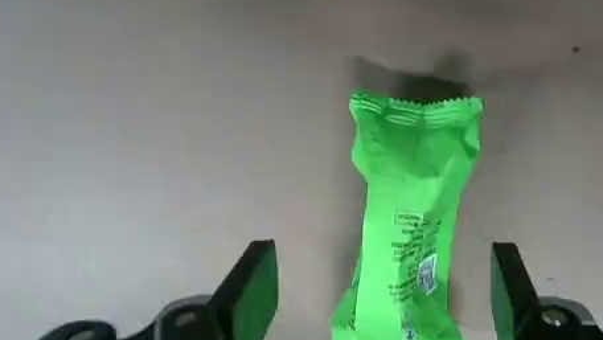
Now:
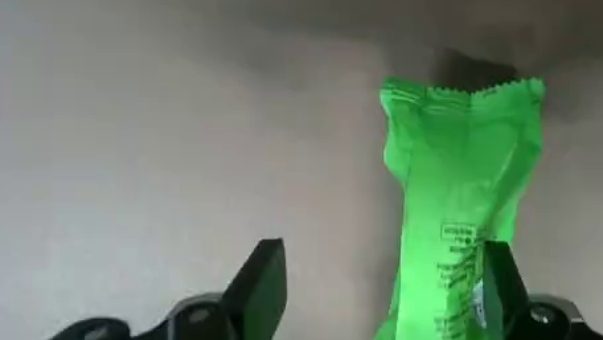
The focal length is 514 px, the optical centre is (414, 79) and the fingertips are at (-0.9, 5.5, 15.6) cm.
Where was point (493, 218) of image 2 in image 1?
[439, 207]
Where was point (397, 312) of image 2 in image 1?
[358, 283]
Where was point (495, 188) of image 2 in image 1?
[440, 183]
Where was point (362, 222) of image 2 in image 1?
[328, 207]
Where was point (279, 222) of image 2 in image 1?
[256, 212]
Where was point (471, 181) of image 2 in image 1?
[421, 177]
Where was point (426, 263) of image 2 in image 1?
[383, 243]
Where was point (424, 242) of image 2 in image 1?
[382, 226]
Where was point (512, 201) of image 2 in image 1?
[455, 193]
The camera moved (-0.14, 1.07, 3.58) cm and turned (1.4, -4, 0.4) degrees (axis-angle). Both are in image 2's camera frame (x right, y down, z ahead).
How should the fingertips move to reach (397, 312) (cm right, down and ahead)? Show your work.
Match in image 1: (358, 283)
Lens distortion: small
Corrected for the turn = (358, 283) rotated by (-1.4, 4, -0.4) degrees = (395, 297)
Parallax in y = 297 - 312 = -15 px
Pixels from centre = 297 - 79 = 218 px
Depth = (focal length · move down - pixels from centre · move ahead) / parallax = (514 · 1.07 - 218 · 3.58) / (-15) = (549.98 - 780.44) / (-15) = -230.46 / (-15) = 15.4 cm
Right of the camera = (x - centre x) · depth / focal length = (397 - 414) · 15.4 / 514 = -0.5 cm
Down from the camera = (y - centre y) · depth / focal length = (312 - 79) · 15.4 / 514 = 7.0 cm
From the fingertips = (right, down, depth) - fingertips = (-0.5, 7.0, 15.4) - (-0.9, 5.5, 15.6) = (0.4, 1.5, -0.2) cm
Between the fingers? maybe
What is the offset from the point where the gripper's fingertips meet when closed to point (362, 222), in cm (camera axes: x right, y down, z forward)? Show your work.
Match in image 1: (328, 207)
Lens distortion: small
Corrected for the turn = (328, 207) rotated by (-1.4, 4, -0.4) degrees = (365, 220)
Parallax in x = 365 - 362 = 3 px, too small to triangulate
Depth by eye ≈ 20.3 cm
Right of the camera = (x - centre x) · depth / focal length = (362 - 414) · 20.3 / 514 = -2.1 cm
Down from the camera = (y - centre y) · depth / focal length = (222 - 79) · 20.3 / 514 = 5.6 cm
From the fingertips = (right, down, depth) - fingertips = (-2.1, 5.6, 20.3) - (-0.9, 5.5, 15.6) = (-1.2, 0.1, 4.7) cm
Between the fingers? no
